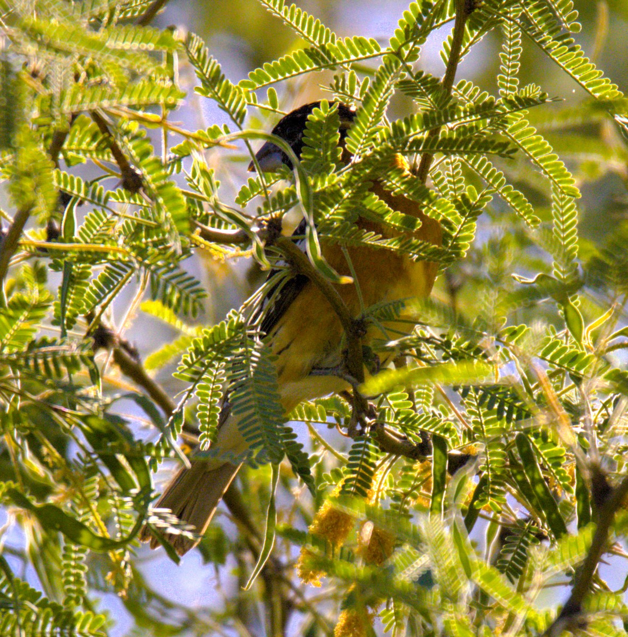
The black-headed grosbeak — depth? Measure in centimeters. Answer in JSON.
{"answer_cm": 43.8}
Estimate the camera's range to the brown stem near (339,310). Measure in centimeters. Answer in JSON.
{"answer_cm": 33.5}
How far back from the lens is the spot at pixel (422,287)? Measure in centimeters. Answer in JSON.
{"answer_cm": 42.7}
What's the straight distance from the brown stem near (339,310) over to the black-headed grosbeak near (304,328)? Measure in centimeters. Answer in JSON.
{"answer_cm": 10.4}
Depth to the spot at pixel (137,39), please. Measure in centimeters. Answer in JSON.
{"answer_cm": 26.8}
